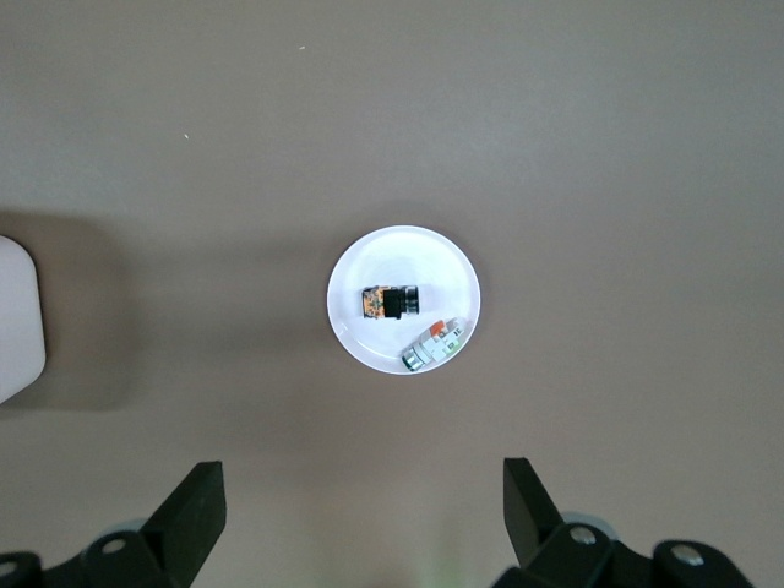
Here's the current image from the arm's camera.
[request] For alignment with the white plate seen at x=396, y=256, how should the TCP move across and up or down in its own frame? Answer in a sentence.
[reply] Translate 16 millimetres right and 59 millimetres up.
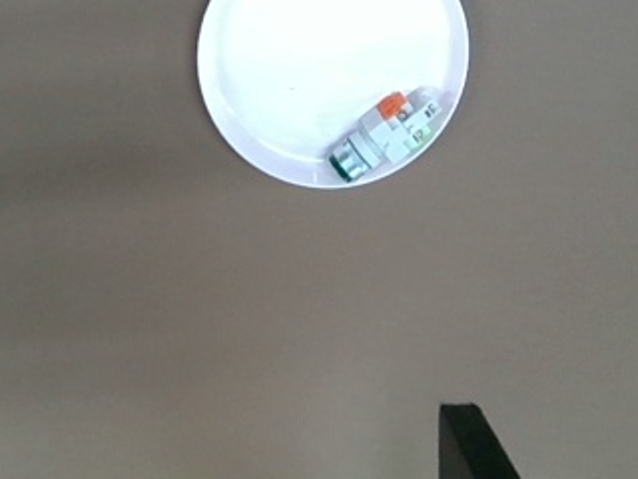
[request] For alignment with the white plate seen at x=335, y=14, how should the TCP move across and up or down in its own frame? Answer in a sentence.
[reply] Translate 63 millimetres right and 101 millimetres up.
